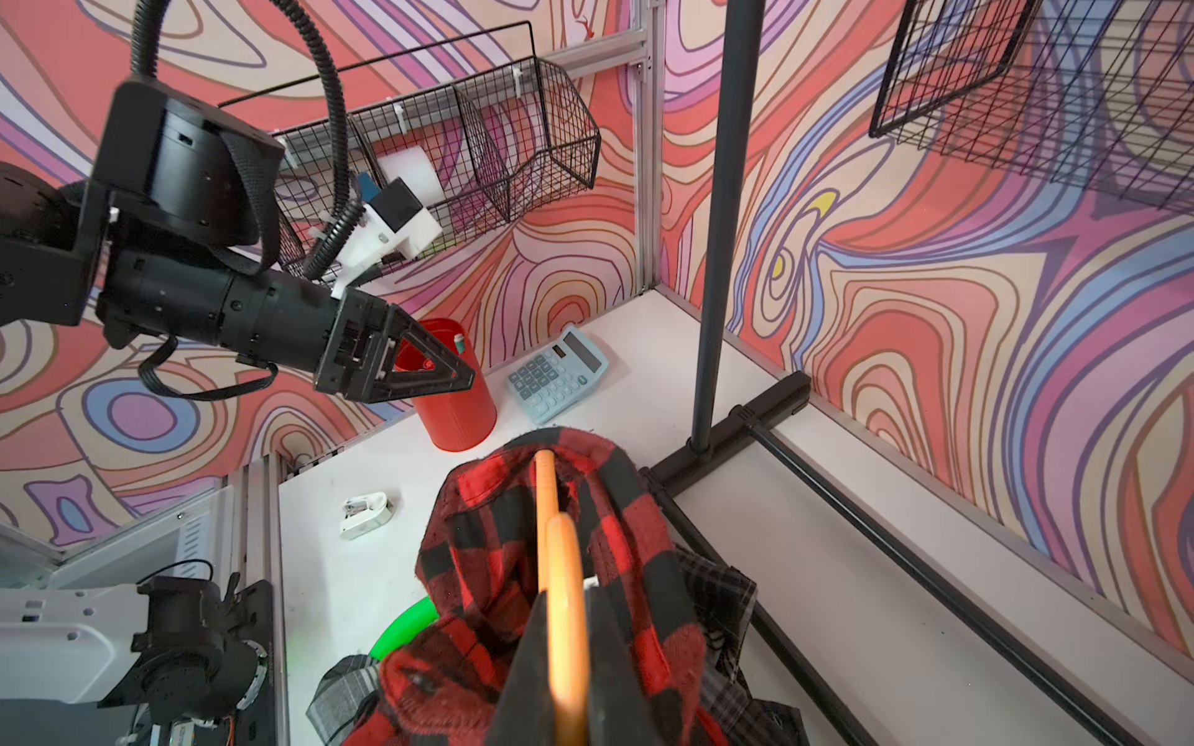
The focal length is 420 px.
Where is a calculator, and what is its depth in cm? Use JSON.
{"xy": [566, 368], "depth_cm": 66.9}
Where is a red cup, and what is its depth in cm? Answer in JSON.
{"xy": [458, 415], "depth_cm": 57.6}
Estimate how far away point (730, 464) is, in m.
0.546
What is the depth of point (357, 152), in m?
0.494
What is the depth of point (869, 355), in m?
0.540
